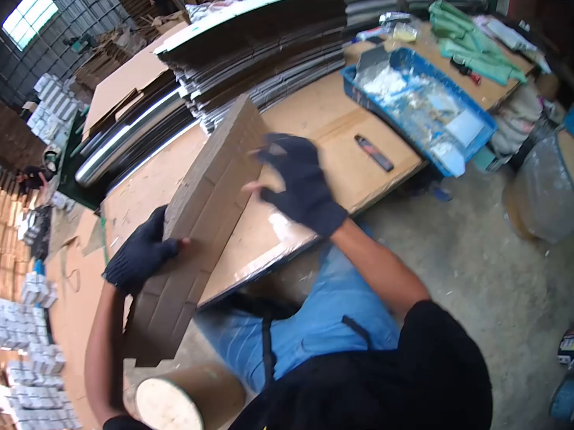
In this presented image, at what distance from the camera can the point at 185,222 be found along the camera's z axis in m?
0.36

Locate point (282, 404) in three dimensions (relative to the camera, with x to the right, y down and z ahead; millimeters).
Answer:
(-4, 317, 303)

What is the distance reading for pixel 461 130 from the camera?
414mm

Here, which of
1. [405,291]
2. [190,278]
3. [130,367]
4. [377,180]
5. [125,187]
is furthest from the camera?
[130,367]

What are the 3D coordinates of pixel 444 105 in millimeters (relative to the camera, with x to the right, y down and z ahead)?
(390, -268, 443)

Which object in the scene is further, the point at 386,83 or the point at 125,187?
the point at 125,187

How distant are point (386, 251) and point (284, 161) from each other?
216 mm

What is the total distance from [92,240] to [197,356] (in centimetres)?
156.3

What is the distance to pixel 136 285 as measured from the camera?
305mm

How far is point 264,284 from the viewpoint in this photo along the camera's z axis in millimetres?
1222

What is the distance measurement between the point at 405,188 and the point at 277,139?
1.13 metres

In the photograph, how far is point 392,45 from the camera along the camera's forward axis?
62.6cm

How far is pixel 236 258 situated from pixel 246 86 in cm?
41.5

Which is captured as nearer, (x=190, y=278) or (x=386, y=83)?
(x=190, y=278)

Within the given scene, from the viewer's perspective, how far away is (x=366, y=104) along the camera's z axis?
500 millimetres

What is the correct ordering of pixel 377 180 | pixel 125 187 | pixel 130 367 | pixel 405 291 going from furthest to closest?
1. pixel 130 367
2. pixel 125 187
3. pixel 377 180
4. pixel 405 291

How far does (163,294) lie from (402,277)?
401 mm

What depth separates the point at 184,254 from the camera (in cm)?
37.0

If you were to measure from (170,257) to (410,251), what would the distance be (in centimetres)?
117.1

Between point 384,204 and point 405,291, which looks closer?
point 405,291

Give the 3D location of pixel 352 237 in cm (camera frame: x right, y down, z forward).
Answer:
(10.4, 3.6, 36.5)

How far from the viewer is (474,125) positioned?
16.25 inches

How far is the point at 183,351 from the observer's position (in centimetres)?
111.4
